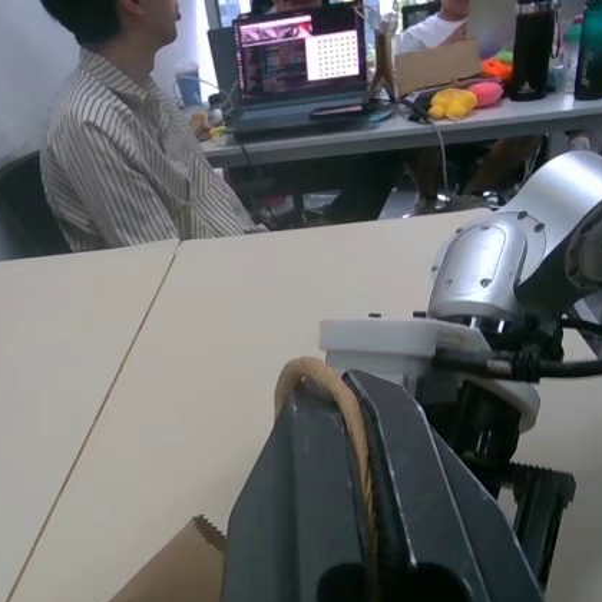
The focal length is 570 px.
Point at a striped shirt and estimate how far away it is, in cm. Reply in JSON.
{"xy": [128, 175], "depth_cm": 90.1}
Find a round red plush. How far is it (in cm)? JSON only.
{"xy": [488, 92], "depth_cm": 114.3}
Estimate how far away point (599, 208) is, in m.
0.256
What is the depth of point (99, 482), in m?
0.391
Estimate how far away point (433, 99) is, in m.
1.159
